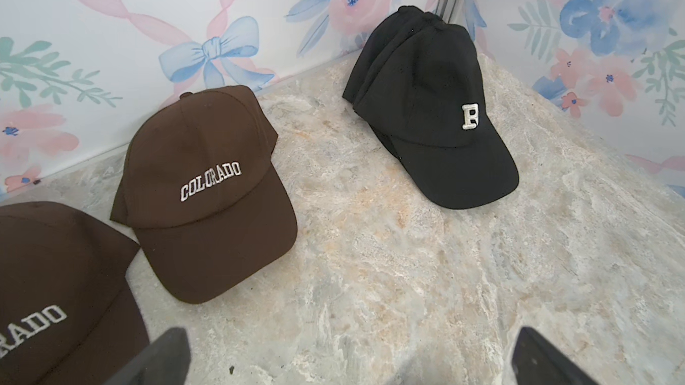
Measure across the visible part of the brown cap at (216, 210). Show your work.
Actual size ≈ 19.6 cm
Opposite edges: (155, 114), (255, 271)
Size in the image = √((255 − 155)² + (271 − 114)²) = 186 px
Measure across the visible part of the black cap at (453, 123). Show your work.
Actual size ≈ 25.2 cm
Opposite edges: (388, 44), (510, 192)
Size in the image = √((510 − 388)² + (192 − 44)²) = 192 px
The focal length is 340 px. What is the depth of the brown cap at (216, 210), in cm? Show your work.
Depth = focal length × actual size ÷ size in the image = 340 × 19.6 ÷ 186 = 35.8 cm
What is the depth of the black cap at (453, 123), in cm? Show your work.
Depth = focal length × actual size ÷ size in the image = 340 × 25.2 ÷ 192 = 44.6 cm
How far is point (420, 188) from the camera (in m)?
0.46
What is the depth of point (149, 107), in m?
0.47
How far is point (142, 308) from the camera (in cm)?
33.9
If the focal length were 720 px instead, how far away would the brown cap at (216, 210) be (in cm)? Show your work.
Depth = focal length × actual size ÷ size in the image = 720 × 19.6 ÷ 186 = 75.9 cm
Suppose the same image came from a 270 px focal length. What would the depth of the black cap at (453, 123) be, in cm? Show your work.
Depth = focal length × actual size ÷ size in the image = 270 × 25.2 ÷ 192 = 35.4 cm
